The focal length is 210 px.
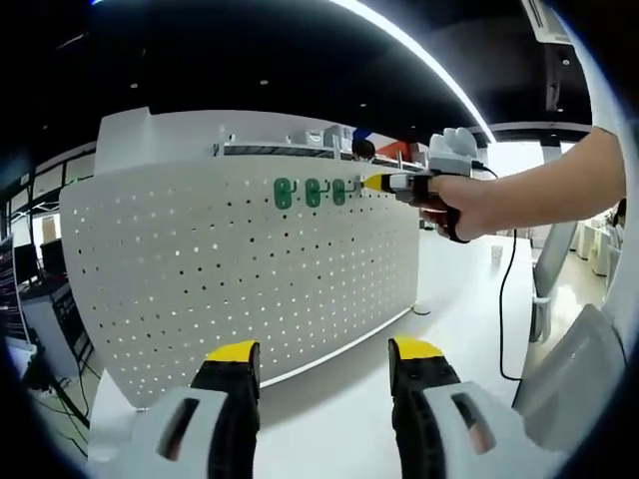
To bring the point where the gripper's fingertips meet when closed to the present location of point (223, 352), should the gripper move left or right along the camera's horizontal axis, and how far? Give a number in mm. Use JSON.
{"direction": "left", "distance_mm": 46}

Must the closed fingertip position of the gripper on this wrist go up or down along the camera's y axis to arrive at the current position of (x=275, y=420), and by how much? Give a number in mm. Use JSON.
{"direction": "down", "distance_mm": 214}

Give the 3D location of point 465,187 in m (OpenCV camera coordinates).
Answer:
(0.180, -0.071, 0.214)

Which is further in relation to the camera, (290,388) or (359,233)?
(359,233)

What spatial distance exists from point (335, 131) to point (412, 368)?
3166 mm

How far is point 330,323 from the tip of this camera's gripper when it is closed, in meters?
0.269

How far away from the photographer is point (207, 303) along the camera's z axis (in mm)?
246

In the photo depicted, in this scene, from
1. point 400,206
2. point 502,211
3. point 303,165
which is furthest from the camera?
point 400,206

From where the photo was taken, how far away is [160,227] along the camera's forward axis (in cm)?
20.2

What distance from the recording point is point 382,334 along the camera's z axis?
443mm

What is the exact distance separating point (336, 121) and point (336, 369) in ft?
12.404

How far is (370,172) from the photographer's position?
0.391 m

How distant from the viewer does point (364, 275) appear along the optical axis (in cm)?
41.1

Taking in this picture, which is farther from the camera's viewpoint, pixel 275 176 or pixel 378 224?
pixel 378 224

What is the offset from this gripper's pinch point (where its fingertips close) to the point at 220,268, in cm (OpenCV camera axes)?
(-13.1, -1.8, 12.9)

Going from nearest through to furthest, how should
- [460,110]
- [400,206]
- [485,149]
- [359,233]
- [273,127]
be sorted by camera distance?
[359,233]
[400,206]
[273,127]
[460,110]
[485,149]

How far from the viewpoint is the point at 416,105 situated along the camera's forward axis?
2885mm

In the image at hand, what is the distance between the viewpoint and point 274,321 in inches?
12.07

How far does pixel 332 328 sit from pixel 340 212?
21.6cm

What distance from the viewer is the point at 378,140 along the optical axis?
12.984 ft

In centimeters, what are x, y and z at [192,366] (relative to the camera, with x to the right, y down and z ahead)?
(-19.5, 18.4, 23.2)

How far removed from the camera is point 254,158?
0.858 ft

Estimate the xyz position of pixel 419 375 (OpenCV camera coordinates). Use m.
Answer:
(0.040, 0.054, 0.068)

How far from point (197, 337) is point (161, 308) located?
0.066 meters

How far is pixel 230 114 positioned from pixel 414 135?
150.53 inches

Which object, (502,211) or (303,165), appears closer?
(502,211)

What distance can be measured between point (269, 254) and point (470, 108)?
377.3cm
